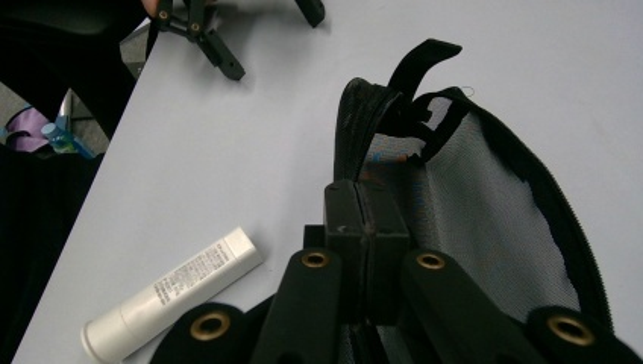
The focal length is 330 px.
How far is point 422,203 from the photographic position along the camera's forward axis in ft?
0.664

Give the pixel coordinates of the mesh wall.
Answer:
[478,220]

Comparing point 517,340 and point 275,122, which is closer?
point 517,340

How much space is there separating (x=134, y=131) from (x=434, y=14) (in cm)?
28.5

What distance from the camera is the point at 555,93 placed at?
0.246 meters

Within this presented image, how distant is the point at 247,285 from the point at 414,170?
12.5 centimetres

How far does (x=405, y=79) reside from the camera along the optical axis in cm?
18.0

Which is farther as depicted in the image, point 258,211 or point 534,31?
point 534,31

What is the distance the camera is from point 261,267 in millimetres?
193

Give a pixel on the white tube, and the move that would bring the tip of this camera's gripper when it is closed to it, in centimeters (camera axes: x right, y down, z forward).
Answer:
(175, 291), offset (-8.3, 4.7, 5.4)

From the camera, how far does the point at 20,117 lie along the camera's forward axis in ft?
3.409

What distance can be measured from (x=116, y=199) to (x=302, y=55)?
189 millimetres

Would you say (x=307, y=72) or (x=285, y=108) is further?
(x=307, y=72)

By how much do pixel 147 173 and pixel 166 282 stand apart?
9.9cm

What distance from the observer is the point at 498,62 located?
0.267 meters

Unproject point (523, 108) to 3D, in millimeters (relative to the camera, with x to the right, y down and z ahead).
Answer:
(150, -55, 240)

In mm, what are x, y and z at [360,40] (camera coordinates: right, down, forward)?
(36, -129, 296)

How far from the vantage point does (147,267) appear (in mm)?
198

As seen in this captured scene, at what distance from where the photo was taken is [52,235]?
29.9 cm
